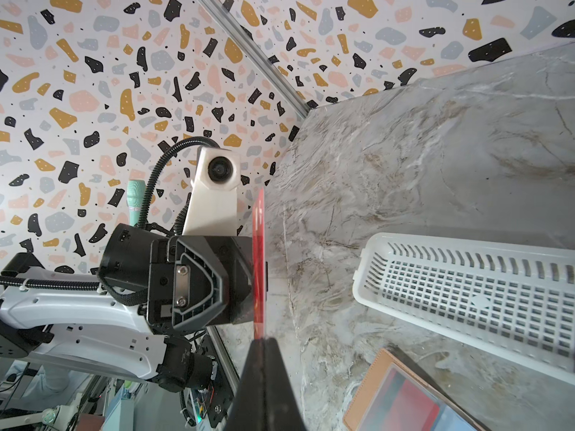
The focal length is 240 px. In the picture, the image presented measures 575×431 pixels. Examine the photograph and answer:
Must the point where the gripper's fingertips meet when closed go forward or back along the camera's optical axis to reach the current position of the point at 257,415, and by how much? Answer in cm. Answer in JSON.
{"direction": "back", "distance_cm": 3.4}

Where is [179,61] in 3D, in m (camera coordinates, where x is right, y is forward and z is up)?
(-0.315, 0.668, 0.414)

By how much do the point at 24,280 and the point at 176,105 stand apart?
0.568 m

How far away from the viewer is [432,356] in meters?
0.309

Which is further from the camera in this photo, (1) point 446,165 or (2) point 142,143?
(2) point 142,143

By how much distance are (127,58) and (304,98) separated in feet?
1.766

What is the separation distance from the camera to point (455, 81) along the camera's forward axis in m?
0.487

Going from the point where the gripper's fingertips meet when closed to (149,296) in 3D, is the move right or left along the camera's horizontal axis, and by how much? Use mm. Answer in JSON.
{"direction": "left", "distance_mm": 96}

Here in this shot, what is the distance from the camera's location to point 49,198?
568mm

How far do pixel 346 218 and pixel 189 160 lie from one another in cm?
51.4

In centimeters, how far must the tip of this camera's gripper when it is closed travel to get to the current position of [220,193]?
13.4

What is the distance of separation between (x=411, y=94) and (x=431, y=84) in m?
0.037

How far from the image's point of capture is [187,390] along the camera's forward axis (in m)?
0.572

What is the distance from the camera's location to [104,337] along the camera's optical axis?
0.374m

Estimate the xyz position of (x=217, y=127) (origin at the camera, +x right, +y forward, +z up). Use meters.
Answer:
(-0.230, 0.758, 0.263)

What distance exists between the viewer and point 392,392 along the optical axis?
1.010 feet

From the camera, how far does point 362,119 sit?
2.061ft

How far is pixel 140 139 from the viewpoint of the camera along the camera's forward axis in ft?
2.144

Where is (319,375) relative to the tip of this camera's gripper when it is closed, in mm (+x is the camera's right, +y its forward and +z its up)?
(57, 293, -184)

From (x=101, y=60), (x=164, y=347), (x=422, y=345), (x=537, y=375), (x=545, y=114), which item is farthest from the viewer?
(x=101, y=60)

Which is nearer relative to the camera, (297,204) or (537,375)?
(537,375)

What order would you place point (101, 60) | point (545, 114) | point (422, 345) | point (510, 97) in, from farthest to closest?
1. point (101, 60)
2. point (510, 97)
3. point (545, 114)
4. point (422, 345)

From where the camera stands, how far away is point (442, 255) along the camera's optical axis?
0.342m

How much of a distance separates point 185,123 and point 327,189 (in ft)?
1.541

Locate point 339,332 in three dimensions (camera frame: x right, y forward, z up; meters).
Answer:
(0.080, 0.400, -0.175)

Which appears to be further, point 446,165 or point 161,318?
point 446,165

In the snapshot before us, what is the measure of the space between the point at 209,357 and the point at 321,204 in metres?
0.423
